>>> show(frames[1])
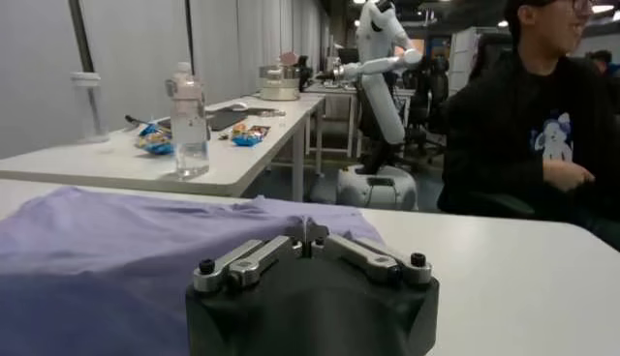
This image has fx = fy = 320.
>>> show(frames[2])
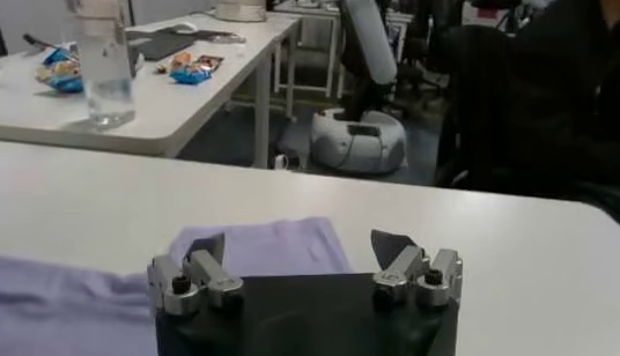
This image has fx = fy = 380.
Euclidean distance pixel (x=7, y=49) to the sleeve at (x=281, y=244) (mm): 2101
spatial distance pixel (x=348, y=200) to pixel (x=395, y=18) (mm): 3448
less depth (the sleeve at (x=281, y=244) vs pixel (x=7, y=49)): sleeve at (x=281, y=244)
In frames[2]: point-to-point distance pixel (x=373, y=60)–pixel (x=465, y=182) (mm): 1247
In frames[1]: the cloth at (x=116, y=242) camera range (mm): 420
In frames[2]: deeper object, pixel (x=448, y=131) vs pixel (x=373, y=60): pixel (x=373, y=60)
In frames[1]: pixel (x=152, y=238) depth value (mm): 434
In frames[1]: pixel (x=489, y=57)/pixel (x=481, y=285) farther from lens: pixel (x=489, y=57)
